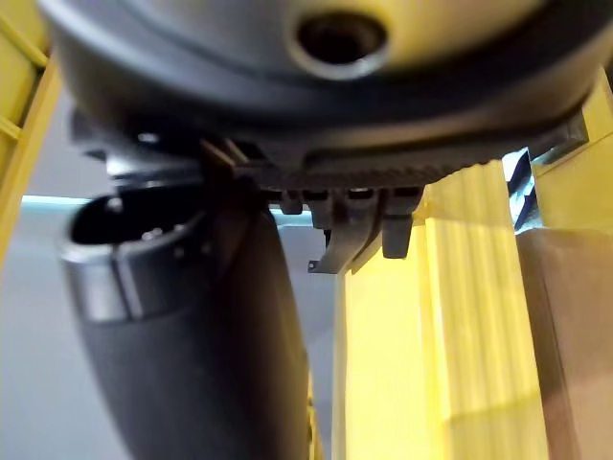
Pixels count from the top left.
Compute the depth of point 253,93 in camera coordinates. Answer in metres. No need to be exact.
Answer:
0.05
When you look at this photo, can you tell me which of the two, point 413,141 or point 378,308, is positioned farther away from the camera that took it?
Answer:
point 378,308
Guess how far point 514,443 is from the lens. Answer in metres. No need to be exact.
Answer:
0.11
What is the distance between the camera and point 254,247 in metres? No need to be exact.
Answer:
0.06
